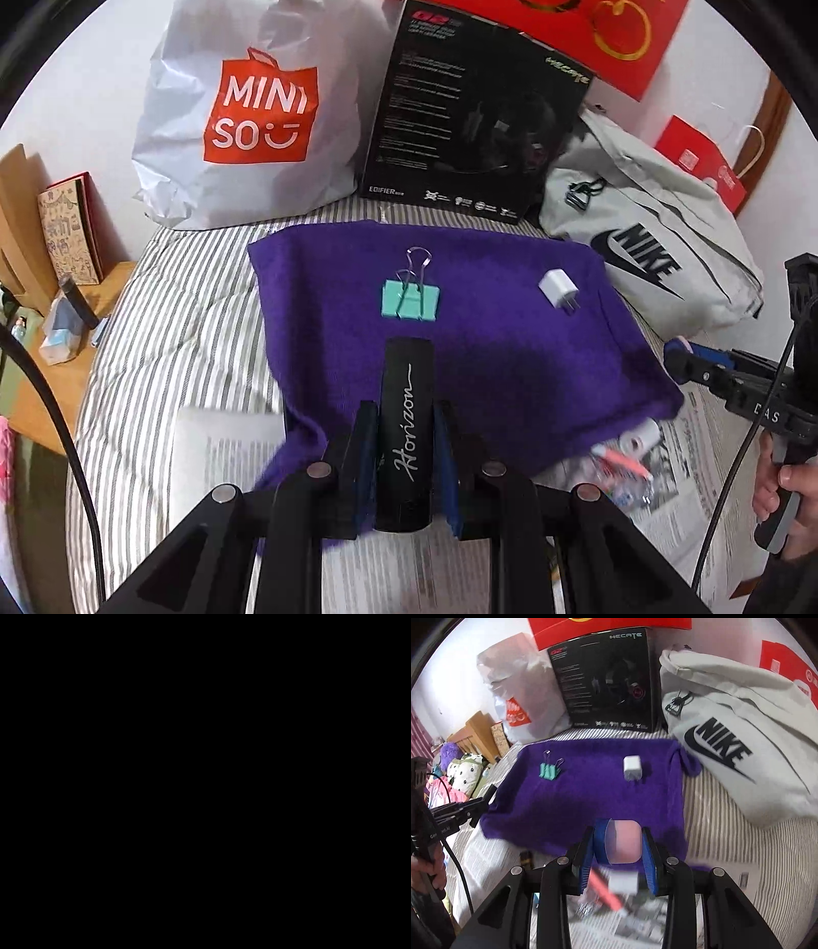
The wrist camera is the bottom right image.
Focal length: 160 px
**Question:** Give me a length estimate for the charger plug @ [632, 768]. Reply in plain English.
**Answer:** That's around 1.6 in.

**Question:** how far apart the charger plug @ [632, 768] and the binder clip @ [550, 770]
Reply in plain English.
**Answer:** About 6.1 in apart.

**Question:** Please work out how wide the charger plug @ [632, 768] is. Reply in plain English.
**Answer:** Maybe 1.1 in.

